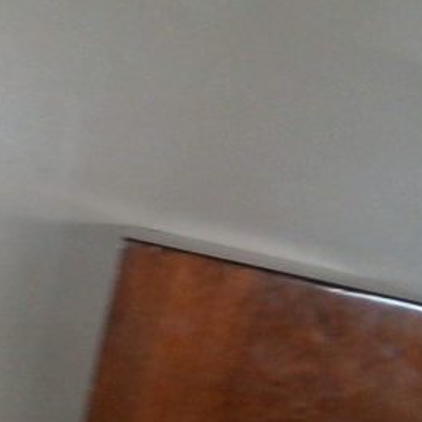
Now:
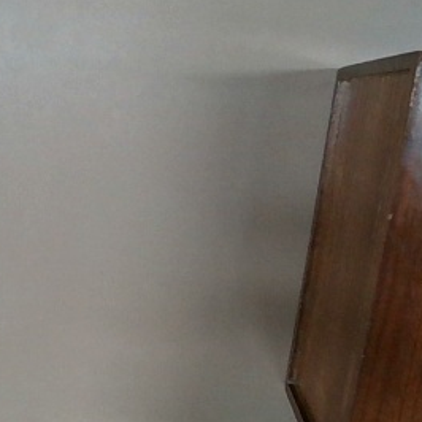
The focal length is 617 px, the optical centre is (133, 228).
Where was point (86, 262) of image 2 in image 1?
out of view
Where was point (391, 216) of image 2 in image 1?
[92, 387]
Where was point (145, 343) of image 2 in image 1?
out of view
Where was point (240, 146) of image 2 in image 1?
[39, 288]
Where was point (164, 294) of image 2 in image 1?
out of view
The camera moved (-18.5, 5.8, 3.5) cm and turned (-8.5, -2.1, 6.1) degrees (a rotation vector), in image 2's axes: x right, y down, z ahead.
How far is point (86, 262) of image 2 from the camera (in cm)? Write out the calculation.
Match in image 1: out of view, so can't triangulate
Depth ~ 66.9 cm
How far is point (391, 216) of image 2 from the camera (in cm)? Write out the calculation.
Match in image 1: (92, 387)
Lens distortion: small
With the camera's turn undone = (92, 387) rotated by (8.5, 2.1, -6.1) degrees = (127, 294)
Shift in x = 127 - 391 = -264 px
Pixels from centre = 127 - 133 = -6 px
Depth = (focal length * move right - pixels from centre * move ahead) / shift = (617 * (-18.5) - (-6) * 3.5) / (-264) = (-11414.5 - (-21)) / (-264) = -11393.5 / (-264) = 43.2 cm
